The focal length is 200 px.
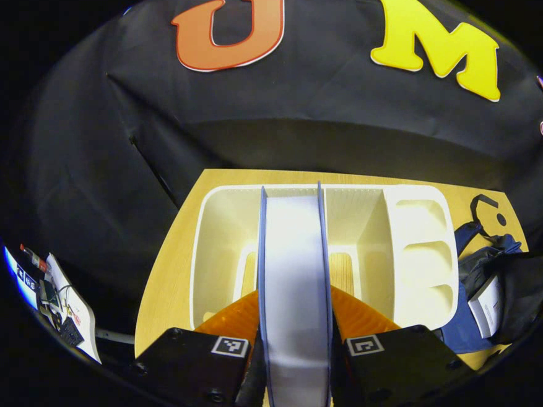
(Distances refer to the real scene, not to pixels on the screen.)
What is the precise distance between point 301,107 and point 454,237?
1.279 ft

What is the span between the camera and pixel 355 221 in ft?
0.927

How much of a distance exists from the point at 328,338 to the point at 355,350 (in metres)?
0.031

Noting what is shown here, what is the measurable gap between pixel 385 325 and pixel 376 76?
17.28 inches

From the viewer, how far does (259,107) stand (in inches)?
15.41

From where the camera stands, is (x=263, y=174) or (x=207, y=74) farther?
(x=263, y=174)

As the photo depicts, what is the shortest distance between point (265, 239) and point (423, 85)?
45.2 centimetres

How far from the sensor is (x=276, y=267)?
0.365ft

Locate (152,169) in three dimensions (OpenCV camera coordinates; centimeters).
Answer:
(-44.8, -14.1, 62.3)

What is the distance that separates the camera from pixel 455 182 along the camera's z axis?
395 millimetres

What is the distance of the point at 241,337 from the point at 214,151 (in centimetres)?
54.0

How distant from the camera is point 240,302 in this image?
11.5 centimetres

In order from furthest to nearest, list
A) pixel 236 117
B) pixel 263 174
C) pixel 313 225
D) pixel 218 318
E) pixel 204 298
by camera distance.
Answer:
pixel 263 174 → pixel 236 117 → pixel 204 298 → pixel 313 225 → pixel 218 318

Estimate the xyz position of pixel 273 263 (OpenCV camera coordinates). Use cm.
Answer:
(0.0, 4.1, 11.3)

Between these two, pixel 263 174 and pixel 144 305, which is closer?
pixel 144 305

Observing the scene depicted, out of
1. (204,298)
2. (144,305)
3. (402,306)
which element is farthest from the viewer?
(144,305)

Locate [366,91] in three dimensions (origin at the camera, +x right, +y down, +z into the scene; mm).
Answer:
(184, -263, 302)

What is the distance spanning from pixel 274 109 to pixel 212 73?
0.593ft

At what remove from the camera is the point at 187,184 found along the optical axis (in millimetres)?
709

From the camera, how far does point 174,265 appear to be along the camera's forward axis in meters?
0.369

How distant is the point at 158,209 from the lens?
0.703 m

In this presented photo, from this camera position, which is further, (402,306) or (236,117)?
(236,117)

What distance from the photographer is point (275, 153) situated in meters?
0.491
